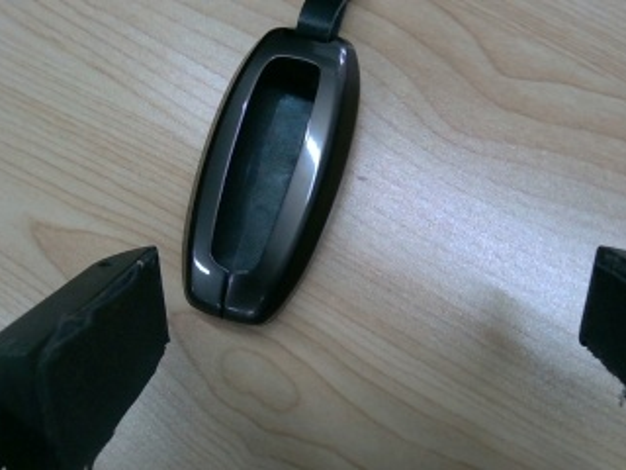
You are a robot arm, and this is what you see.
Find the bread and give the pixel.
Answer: Not in the image
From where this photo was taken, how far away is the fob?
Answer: Approx. 12.3cm
